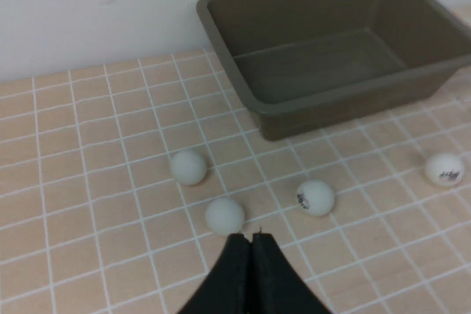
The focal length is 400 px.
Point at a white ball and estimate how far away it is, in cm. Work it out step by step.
Location: (315, 193)
Edge pixels: (297, 198), (334, 198)
Size in the image = 334 - 297 = 37 px
True size ≈ 3.8 cm
Depth = focal length * true size / size in the image = 400 * 3.8 / 37 = 41.1 cm
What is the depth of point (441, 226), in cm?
41.9
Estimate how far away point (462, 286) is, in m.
0.381
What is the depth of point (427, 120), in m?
0.510
